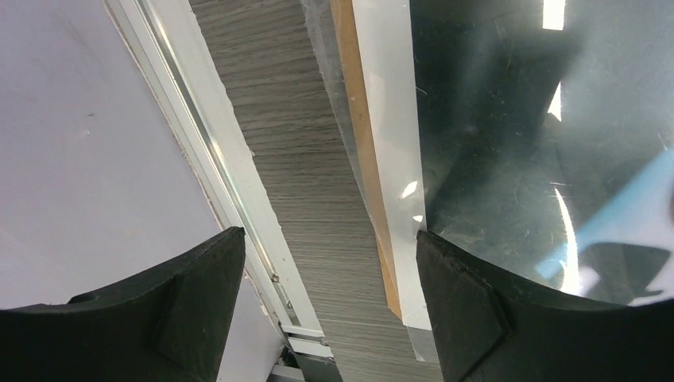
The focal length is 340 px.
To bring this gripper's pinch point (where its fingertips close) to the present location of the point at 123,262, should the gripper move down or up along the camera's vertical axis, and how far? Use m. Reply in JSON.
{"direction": "down", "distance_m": 0.022}

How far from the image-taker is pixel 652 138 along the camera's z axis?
101 millimetres

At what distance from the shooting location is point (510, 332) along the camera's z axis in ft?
0.234

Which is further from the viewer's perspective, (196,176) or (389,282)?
(196,176)

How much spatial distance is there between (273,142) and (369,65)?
5.5cm

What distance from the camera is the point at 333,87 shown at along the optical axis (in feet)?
0.410

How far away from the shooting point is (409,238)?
0.154 m

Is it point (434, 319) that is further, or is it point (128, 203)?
point (128, 203)

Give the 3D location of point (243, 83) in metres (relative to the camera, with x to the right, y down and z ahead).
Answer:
(-0.037, -0.043, 0.137)

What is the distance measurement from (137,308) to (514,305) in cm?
7.7

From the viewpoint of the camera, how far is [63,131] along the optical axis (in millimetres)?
169

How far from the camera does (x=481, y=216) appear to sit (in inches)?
5.31

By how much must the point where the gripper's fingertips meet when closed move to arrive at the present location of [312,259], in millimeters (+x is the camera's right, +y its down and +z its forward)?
(-10, 18, 39)

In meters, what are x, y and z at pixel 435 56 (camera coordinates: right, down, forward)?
(0.031, -0.043, 0.106)

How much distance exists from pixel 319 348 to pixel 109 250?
176mm

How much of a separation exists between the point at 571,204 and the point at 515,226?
2.0 cm

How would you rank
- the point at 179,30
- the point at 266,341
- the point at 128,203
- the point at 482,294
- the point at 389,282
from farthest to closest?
1. the point at 266,341
2. the point at 128,203
3. the point at 389,282
4. the point at 179,30
5. the point at 482,294

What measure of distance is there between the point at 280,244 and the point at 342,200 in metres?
0.074

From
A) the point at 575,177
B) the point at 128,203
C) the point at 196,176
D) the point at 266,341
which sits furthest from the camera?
the point at 266,341

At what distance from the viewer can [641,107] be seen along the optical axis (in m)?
0.097

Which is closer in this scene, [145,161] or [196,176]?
[145,161]

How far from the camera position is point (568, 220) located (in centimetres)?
12.4

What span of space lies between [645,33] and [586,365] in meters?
0.086

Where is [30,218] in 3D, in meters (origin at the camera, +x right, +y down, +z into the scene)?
(-0.141, 0.012, 0.157)

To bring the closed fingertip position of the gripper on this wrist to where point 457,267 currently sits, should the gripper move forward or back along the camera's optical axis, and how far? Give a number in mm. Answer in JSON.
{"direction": "back", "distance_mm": 48}

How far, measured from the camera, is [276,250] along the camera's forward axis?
218 mm

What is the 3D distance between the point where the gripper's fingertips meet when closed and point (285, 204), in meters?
0.033
